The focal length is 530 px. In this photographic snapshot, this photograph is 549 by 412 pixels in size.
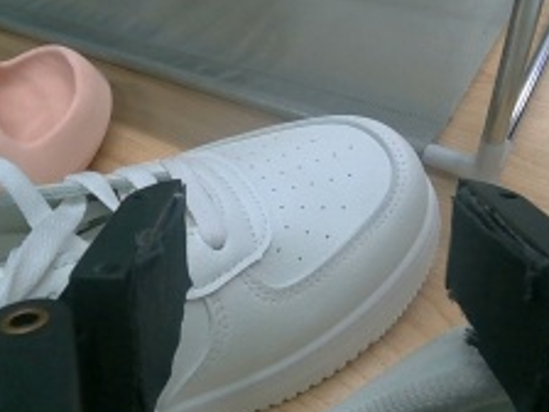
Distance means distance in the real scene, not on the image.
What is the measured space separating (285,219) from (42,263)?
7.5 cm

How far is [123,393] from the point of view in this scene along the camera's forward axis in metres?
0.07

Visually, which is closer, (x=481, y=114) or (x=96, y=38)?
(x=481, y=114)

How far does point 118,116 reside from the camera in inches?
12.62

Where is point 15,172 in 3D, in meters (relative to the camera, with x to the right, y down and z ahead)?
(-0.075, -0.010, 0.153)

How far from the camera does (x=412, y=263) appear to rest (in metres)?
0.20

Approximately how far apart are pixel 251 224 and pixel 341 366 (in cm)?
7.0

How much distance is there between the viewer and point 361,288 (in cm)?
18.3

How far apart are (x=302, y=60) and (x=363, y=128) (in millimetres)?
142

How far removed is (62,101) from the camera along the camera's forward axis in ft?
0.94

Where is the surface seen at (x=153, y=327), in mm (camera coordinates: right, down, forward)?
(-18, 18, 78)

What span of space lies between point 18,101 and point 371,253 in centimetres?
22.5

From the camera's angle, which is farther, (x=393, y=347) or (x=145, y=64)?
(x=145, y=64)

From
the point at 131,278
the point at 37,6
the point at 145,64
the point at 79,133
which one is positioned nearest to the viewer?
the point at 131,278

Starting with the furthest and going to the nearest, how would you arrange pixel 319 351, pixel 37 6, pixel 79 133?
pixel 37 6 → pixel 79 133 → pixel 319 351

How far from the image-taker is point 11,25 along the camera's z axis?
0.40m

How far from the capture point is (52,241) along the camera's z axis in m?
0.14

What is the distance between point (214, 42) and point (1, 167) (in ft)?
0.75

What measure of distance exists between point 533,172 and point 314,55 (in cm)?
14.9

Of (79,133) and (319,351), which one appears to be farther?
(79,133)

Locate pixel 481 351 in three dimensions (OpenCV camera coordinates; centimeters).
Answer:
(3.6, 2.5, 9.2)

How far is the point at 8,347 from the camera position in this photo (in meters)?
0.06

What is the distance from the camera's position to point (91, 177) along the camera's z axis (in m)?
0.17
